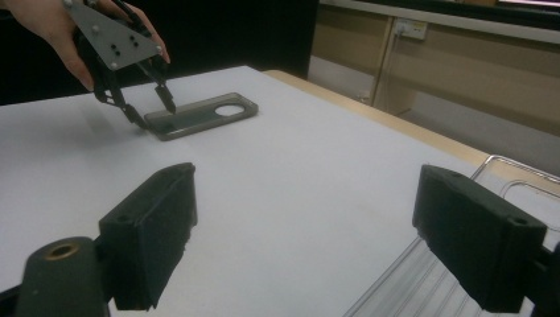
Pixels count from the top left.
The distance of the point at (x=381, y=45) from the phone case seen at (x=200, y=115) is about 63.0 inches.
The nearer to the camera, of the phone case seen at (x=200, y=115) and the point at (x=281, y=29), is the phone case seen at (x=200, y=115).
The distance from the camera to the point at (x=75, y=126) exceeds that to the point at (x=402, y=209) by 3.8 inches.
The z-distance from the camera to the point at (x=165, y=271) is 2.9 inches.
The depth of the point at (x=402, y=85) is 68.6 inches.
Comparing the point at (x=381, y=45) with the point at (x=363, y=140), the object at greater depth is the point at (x=381, y=45).
